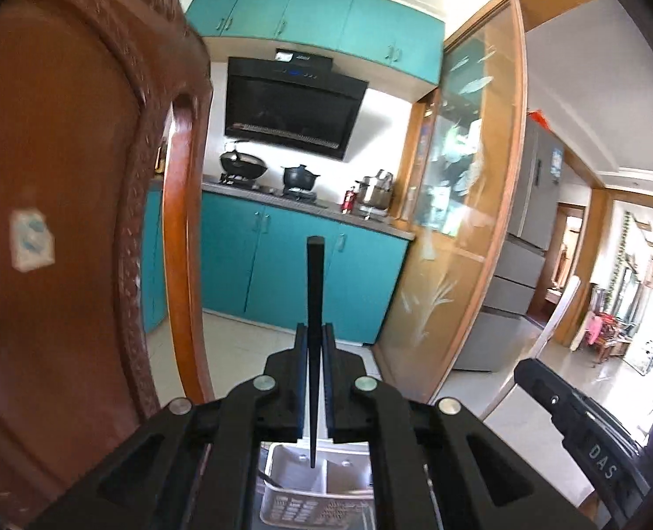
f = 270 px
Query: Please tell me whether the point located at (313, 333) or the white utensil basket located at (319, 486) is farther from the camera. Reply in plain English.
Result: The white utensil basket, by depth.
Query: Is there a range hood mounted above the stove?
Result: Yes, a black range hood is mounted on the wall above the stove.
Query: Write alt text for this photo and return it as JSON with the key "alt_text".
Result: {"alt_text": "Gripper camera view of a kitchen with teal cabinets, pots on the counter, a black range hood, and a white plastic basket below the gripper."}
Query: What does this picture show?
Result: A black robotic gripper is seen from its own camera in a home kitchen with teal cabinets, a gas stove with cookware, a range hood, and a carved wooden chair back close to the camera on the left.
